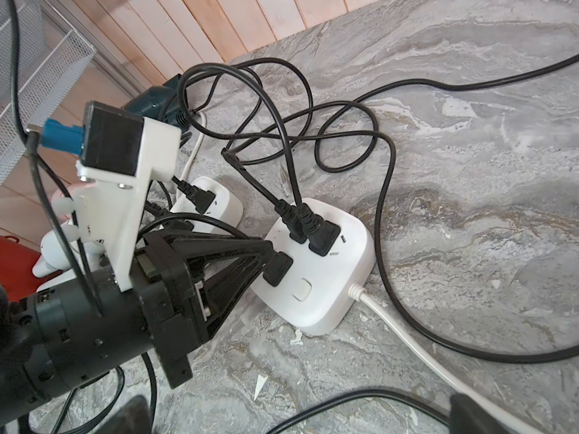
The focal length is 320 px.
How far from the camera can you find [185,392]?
30.6 cm

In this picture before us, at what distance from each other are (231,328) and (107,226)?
17.2cm

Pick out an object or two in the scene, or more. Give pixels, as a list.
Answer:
- white cable (479,396)
- black cord (309,414)

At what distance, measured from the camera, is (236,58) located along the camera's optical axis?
65.4cm

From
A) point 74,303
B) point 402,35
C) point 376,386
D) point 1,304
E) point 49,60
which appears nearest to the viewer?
point 1,304

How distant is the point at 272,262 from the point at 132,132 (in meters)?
0.14

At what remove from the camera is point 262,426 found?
0.25m

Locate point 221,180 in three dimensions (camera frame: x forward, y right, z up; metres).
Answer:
(0.453, -0.095, 0.047)

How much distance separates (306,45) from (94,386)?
53.1cm

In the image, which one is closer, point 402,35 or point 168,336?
point 168,336

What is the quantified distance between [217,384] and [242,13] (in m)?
0.56

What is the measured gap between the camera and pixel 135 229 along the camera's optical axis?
18.0 centimetres

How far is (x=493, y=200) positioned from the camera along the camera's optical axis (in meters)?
0.24

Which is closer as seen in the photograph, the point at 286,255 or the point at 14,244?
the point at 286,255

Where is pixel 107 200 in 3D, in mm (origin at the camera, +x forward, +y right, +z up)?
(180, -100, 8)

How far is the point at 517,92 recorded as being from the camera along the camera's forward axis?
10.69 inches

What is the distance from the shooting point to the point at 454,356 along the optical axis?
0.20 metres

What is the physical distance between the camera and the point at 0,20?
1.868 ft
